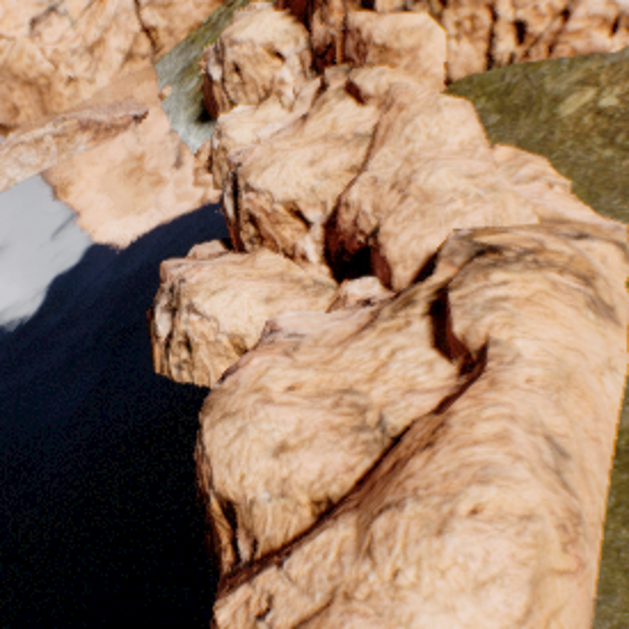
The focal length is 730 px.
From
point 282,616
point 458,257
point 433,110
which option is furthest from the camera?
point 433,110

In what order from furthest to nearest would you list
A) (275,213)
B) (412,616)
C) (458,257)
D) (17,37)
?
(17,37)
(275,213)
(458,257)
(412,616)

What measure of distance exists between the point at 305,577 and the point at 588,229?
35.3 ft

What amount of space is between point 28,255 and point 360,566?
27.8 m

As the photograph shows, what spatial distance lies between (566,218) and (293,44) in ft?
58.7

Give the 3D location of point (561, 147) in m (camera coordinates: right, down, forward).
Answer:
(6.19, -4.38, 20.61)

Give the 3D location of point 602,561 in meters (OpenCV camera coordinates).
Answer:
(4.44, 3.95, 12.87)

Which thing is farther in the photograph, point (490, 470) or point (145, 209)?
point (145, 209)

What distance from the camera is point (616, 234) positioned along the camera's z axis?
676 inches

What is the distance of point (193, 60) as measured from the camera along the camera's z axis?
1785 inches

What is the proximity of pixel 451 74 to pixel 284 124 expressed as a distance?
649 centimetres

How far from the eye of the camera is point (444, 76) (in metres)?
25.9

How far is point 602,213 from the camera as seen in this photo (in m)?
18.3

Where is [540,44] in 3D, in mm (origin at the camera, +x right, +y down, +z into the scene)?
(6574, -8207, 23781)

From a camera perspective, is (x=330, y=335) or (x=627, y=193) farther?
(x=627, y=193)

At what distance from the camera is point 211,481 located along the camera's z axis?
13.4 metres

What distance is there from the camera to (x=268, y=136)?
1140 inches

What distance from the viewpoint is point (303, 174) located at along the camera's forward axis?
22.8 m

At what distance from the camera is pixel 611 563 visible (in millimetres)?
12778

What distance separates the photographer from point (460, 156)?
19673mm

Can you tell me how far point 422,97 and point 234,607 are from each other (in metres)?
16.7

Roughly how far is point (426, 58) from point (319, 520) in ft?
61.3

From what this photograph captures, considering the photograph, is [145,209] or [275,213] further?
[145,209]
